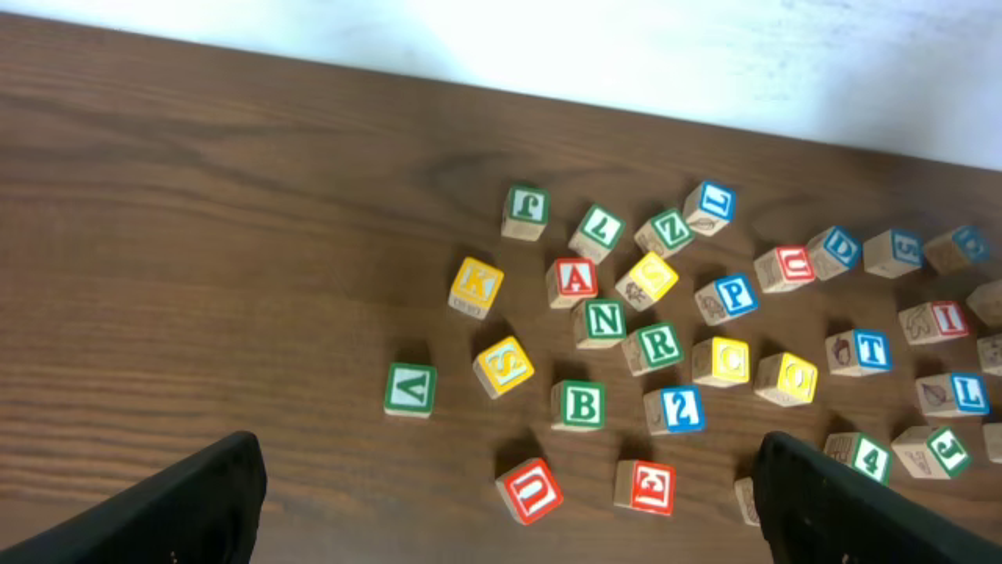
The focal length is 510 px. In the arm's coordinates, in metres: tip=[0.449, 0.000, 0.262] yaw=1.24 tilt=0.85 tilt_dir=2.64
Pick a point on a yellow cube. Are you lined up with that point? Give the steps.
Yellow cube: at (503, 367)
Spot straight below the gripper: (424, 478)
Offset right in the image ≈ 0.046 m
Offset up in the image ≈ 0.071 m
Image right, in the arm's axes = (cos(yaw), sin(yaw)) = (cos(1.24), sin(1.24)) = (0.325, 0.946)
Image up, in the arm's axes = (-sin(yaw), cos(yaw)) = (-0.946, 0.325)
Move = offset right * image right + offset up * image up = 0.046 * (0.325, 0.946) + 0.071 * (-0.946, 0.325) = (-0.052, 0.067) m
Goal = tip + move = (0.449, 0.000) + (-0.052, 0.067) = (0.397, 0.067) m
Distance to move = sqrt((-0.052)^2 + 0.067^2) = 0.085 m
Lined up (within 0.02 m)? 0.085 >= 0.02, so no
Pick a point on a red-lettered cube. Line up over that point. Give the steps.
Red-lettered cube: at (645, 478)
Spot straight below the gripper: (424, 478)
Offset right in the image ≈ 0.143 m
Offset up in the image ≈ 0.000 m
Image right, in the arm's axes = (cos(yaw), sin(yaw)) = (cos(1.24), sin(1.24)) = (0.325, 0.946)
Image up, in the arm's axes = (-sin(yaw), cos(yaw)) = (-0.946, 0.325)
Move = offset right * image right + offset up * image up = 0.143 * (0.325, 0.946) + 0.000 * (-0.946, 0.325) = (0.046, 0.135) m
Goal = tip + move = (0.449, 0.000) + (0.046, 0.135) = (0.495, 0.135) m
Distance to move = sqrt(0.046^2 + 0.135^2) = 0.143 m
Lined up before moving (within 0.02 m)? 0.143 >= 0.02, so no
